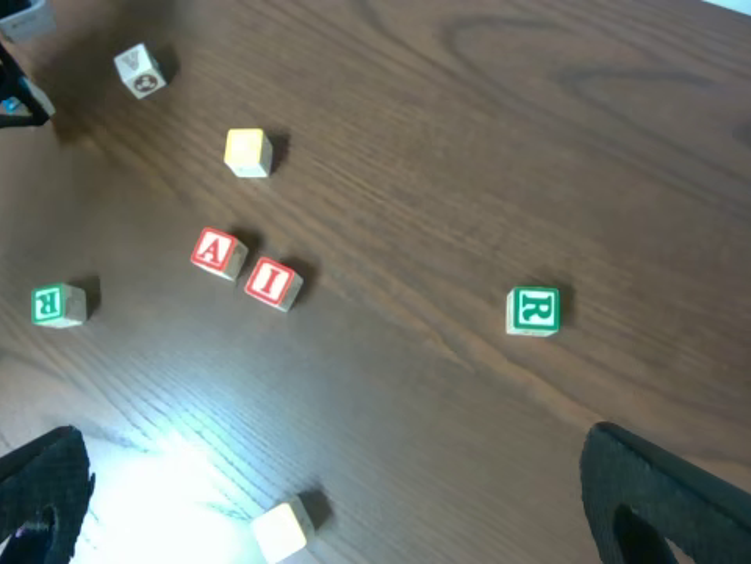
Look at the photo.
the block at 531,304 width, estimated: 34 millimetres
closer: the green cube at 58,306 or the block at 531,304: the block
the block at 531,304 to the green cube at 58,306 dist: 365 millimetres
